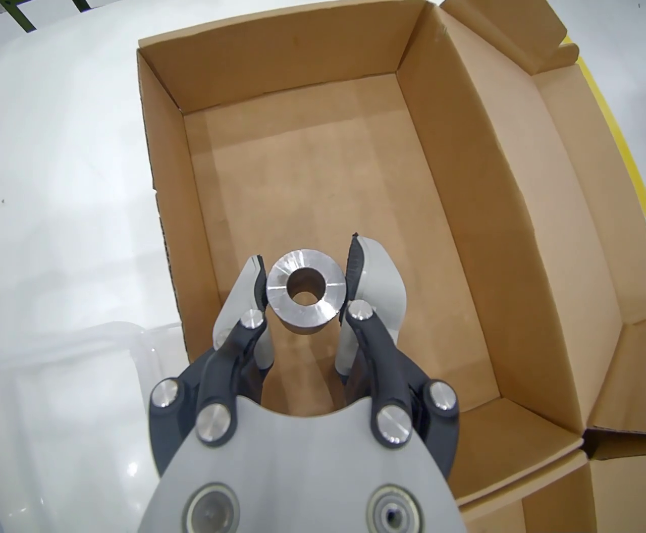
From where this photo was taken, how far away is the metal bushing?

11 cm

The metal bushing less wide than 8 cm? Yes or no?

yes

